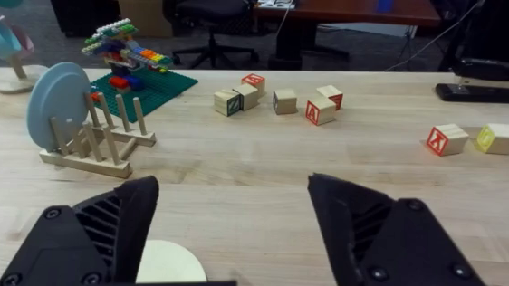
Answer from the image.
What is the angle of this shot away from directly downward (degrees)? 52
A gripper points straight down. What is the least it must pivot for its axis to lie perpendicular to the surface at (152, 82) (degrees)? 2
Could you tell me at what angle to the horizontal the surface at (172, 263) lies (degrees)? 6
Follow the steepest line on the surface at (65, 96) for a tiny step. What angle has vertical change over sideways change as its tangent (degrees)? 82
